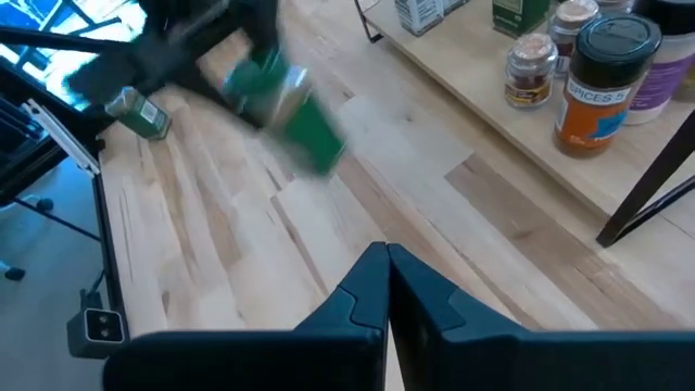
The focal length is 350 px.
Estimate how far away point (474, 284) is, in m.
0.318
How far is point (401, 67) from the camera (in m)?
0.472
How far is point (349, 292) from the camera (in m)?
0.072
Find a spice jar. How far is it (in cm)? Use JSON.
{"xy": [532, 58], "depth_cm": 28.5}
